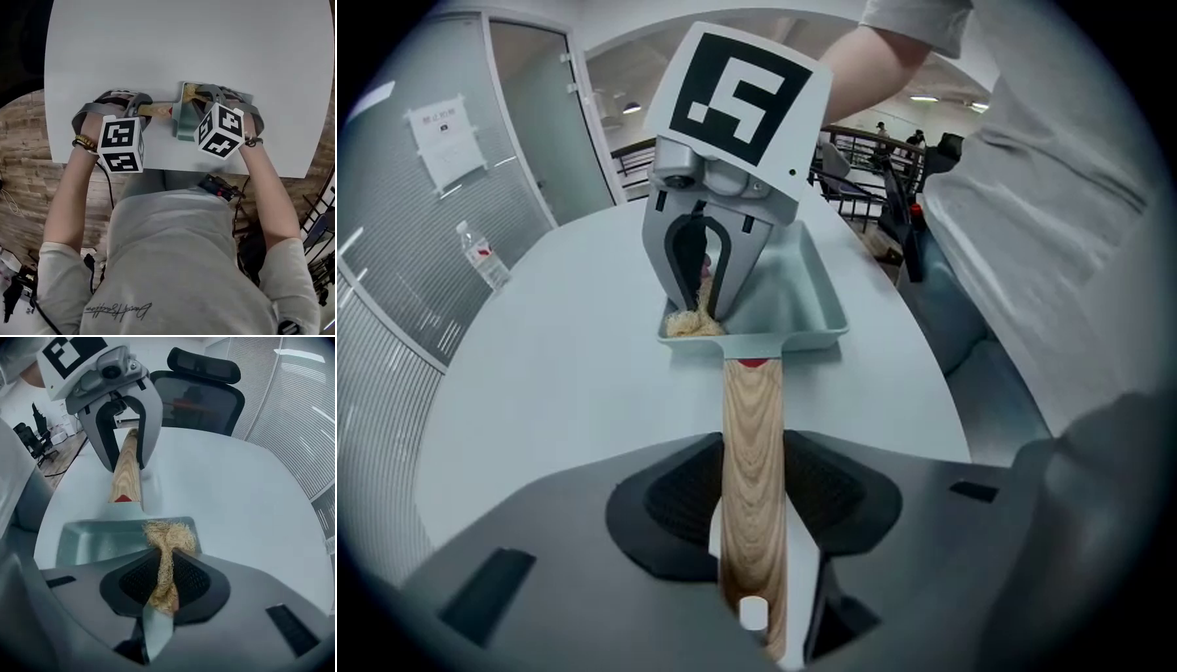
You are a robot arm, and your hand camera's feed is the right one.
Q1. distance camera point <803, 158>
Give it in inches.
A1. around 2.8 inches

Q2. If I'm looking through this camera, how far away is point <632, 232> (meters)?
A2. around 0.355 meters

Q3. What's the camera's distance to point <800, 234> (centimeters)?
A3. around 25.5 centimeters

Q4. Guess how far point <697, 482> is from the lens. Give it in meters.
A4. around 0.078 meters

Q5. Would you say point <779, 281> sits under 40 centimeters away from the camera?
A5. yep

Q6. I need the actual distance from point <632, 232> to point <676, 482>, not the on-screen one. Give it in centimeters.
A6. around 46.2 centimeters

